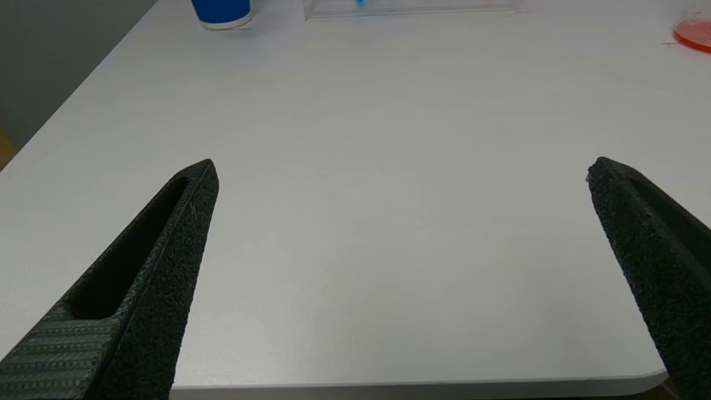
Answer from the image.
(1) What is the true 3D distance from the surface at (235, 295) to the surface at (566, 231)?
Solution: 192 millimetres
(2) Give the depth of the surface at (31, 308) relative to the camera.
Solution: 264 millimetres
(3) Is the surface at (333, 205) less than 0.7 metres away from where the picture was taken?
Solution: yes
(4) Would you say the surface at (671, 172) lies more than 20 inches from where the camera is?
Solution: no
